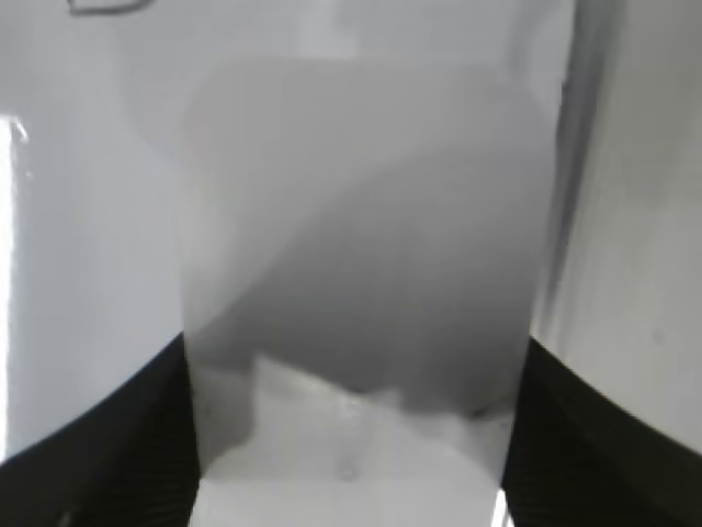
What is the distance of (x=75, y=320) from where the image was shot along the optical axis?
0.24 metres

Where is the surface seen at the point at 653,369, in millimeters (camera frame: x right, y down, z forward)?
(141, 59, 255)

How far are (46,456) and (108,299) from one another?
184 mm

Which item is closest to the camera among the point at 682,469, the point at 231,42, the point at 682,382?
the point at 682,469

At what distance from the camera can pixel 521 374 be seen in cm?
10.4

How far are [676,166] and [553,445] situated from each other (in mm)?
190

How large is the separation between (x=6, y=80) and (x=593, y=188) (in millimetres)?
248

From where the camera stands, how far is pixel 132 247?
23.6cm

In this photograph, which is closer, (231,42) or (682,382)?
(231,42)

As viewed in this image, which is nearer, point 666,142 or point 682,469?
point 682,469

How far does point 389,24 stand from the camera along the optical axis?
212mm

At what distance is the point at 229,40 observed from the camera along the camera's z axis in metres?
0.21

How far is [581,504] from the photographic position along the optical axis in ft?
0.26

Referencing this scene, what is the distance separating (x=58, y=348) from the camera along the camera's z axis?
0.25 metres

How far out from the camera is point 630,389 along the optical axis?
0.845ft

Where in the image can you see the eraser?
(362,296)

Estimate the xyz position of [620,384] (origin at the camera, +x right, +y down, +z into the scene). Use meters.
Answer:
(0.126, 0.067, 0.257)

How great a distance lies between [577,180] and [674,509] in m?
0.19
